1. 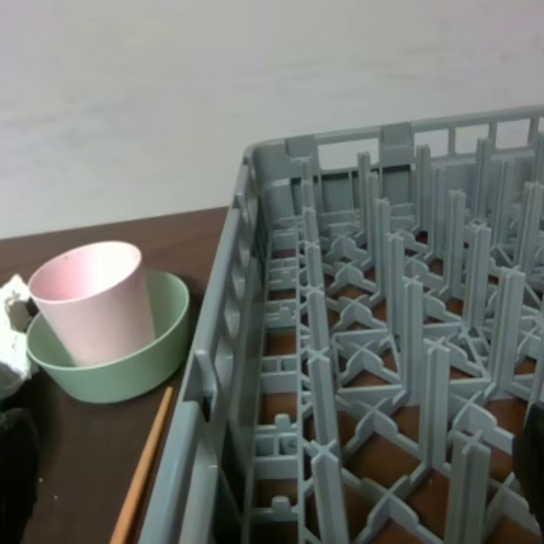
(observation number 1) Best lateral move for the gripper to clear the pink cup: right.
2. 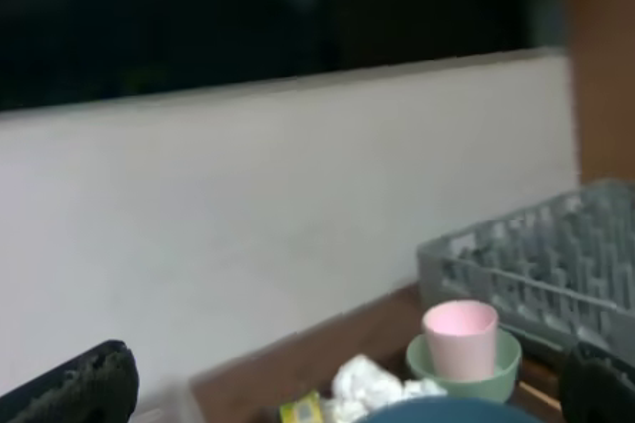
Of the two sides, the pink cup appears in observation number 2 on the right.
